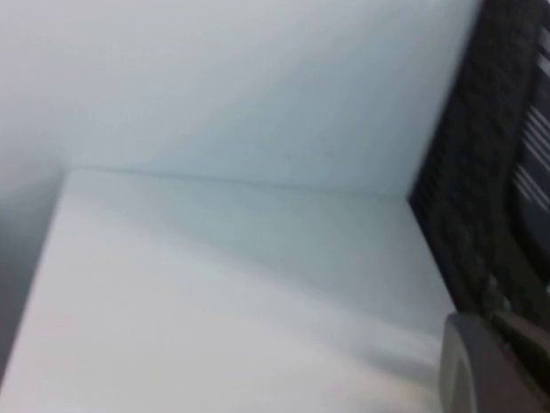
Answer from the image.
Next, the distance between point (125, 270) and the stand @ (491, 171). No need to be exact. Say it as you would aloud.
Thirty-four centimetres
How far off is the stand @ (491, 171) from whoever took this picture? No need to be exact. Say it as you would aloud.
Fifty-one centimetres
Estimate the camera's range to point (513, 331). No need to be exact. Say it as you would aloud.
Ten centimetres
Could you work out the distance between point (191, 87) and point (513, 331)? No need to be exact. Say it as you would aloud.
Forty-seven centimetres
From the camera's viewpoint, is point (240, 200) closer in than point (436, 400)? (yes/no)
No
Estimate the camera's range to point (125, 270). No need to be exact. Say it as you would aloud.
Forty-seven centimetres
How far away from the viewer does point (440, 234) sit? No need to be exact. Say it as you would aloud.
Fifty-eight centimetres
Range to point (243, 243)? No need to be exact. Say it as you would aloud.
Fifty-three centimetres
